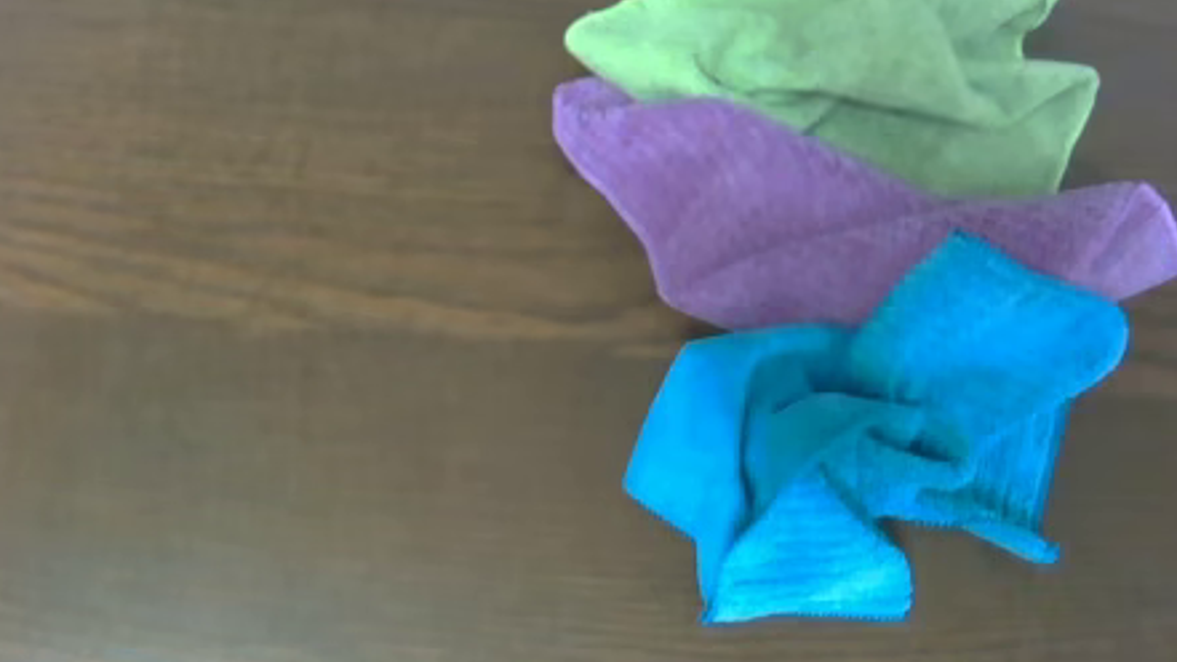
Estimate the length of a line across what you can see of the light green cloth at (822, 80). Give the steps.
Physical span: about 23.9 cm
Opposite edges: (607, 80), (1095, 80)
Span in pixels = 1095 - 607 = 488 px
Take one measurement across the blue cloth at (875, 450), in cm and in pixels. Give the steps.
Physical span: about 20.6 cm
Opposite edges: (681, 529), (1121, 350)
Span in pixels = sqrt((1121 - 681)^2 + (529 - 350)^2) = 475 px
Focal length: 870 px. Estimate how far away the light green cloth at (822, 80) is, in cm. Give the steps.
Depth = focal length * physical span / span in pixels = 870 * 23.9 / 488 = 42.6 cm
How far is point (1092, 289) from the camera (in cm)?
36.4
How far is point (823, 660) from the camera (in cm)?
38.4
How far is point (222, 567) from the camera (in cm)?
40.3
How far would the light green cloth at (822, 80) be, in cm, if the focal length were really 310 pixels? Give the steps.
Depth = focal length * physical span / span in pixels = 310 * 23.9 / 488 = 15.2 cm
